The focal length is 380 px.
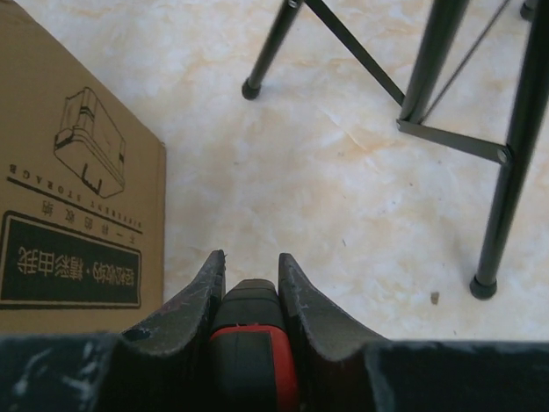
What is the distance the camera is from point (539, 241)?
1.018ft

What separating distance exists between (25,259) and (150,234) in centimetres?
15.1

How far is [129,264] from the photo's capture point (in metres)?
0.294

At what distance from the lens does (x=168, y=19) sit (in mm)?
432

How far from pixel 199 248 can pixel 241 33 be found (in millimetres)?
234

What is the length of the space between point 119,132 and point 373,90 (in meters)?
0.235

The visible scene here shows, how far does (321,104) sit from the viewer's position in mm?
373

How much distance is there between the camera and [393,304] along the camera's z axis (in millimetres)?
318

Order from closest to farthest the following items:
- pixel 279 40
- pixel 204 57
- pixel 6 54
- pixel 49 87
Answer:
pixel 6 54 → pixel 49 87 → pixel 279 40 → pixel 204 57

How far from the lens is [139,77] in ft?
1.374

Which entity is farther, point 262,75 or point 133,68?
point 133,68

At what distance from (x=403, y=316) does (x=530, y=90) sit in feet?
0.694

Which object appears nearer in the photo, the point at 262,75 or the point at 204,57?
the point at 262,75

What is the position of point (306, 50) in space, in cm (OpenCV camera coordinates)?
(3.3, -15.9, 39.1)

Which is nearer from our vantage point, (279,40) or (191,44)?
(279,40)

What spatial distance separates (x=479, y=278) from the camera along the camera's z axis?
11.18 inches

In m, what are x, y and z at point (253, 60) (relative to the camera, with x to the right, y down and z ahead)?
(-0.022, -0.153, 0.399)

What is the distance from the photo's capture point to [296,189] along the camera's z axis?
357 mm

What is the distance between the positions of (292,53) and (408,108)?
14.6 cm

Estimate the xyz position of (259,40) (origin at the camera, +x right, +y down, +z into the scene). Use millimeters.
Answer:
(-16, -175, 403)

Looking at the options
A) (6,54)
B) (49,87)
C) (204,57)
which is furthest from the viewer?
(204,57)

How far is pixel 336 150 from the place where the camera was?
0.359 m

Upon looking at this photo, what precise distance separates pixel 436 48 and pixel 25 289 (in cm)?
26.6
